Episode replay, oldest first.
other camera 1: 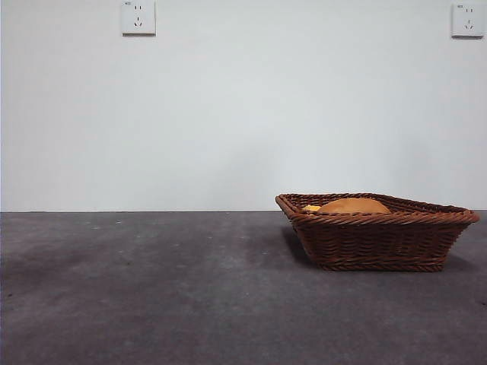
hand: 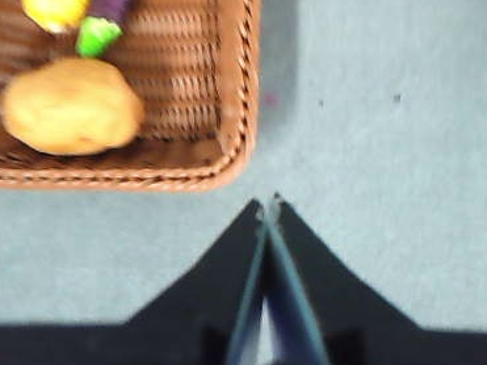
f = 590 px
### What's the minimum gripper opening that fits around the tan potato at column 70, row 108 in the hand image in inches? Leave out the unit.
3.4

